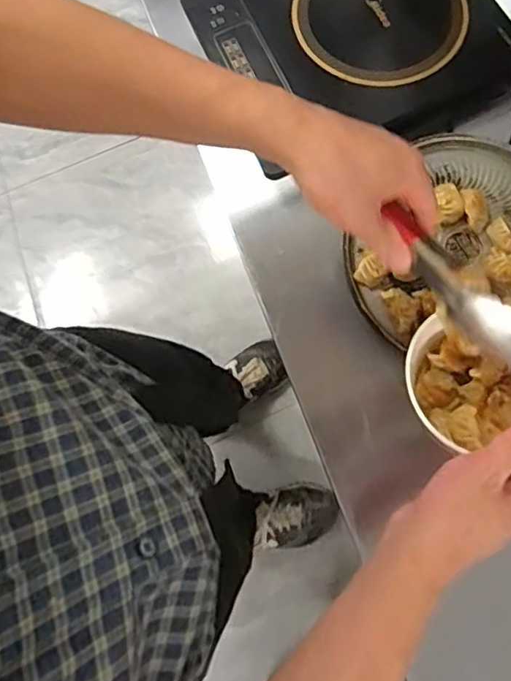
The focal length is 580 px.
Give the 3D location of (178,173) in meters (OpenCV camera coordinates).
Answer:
(-0.201, -0.456, 1.513)

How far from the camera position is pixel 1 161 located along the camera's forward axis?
157.1cm

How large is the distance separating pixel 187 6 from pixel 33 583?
1.934 feet

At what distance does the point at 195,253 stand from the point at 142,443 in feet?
3.74

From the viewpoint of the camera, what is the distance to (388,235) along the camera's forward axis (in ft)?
1.30

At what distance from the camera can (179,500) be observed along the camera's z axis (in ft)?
1.30

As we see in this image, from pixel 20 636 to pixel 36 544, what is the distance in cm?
3.4

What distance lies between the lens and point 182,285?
1.53 m

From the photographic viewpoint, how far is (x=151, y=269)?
154.3 centimetres

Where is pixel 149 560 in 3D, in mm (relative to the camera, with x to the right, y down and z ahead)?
(-49, 101, 367)

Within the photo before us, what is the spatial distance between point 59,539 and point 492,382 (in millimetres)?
336

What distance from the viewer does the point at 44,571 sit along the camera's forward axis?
0.33 meters

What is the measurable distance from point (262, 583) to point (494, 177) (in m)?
1.00

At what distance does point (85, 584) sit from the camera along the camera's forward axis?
0.34 m

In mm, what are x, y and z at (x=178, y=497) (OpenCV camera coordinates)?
(-39, 79, 396)

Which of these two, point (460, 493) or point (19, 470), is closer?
point (19, 470)

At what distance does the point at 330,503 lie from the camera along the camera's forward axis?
1381 millimetres

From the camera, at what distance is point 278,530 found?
1.34m

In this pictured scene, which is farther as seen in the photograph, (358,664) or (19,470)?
(358,664)

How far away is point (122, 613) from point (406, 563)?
178 millimetres
